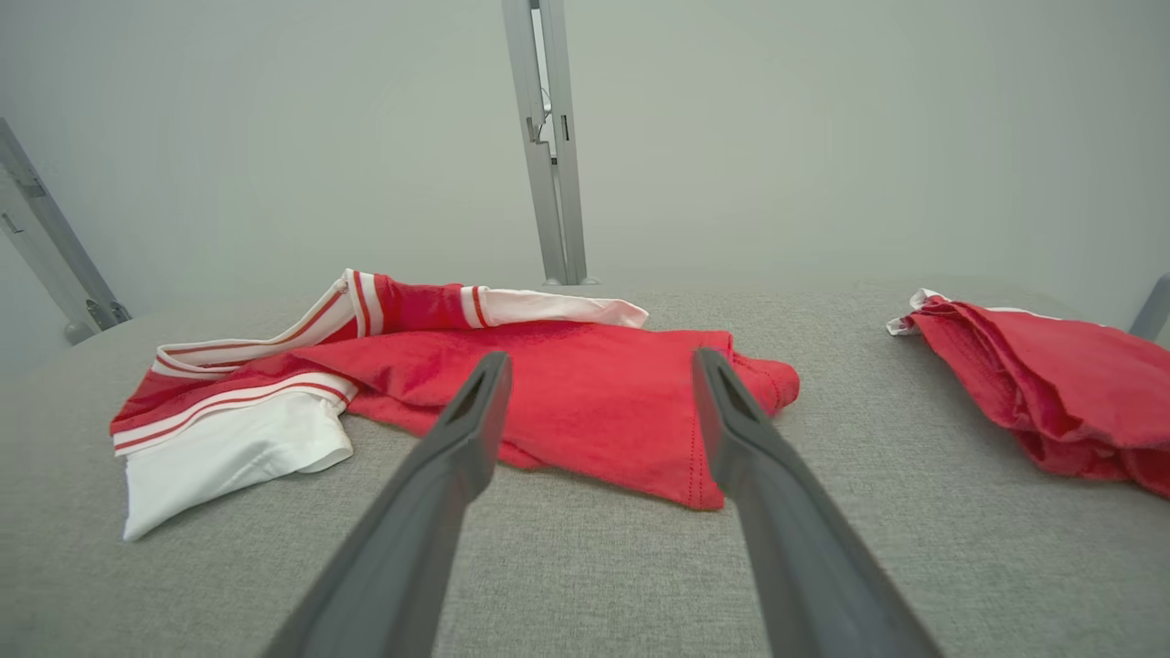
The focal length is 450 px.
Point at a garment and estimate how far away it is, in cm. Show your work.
Location: (225, 423)
Endpoints: (121, 410), (795, 376)
Apparent span = √((795 − 121)² + (410 − 376)²) = 675 px
Real span ≈ 44.0 cm
Depth = focal length × real span ÷ apparent span = 450 × 44.0 ÷ 675 = 29.3 cm
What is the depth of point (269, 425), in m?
0.27
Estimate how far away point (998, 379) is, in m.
0.24
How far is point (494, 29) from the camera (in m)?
0.62
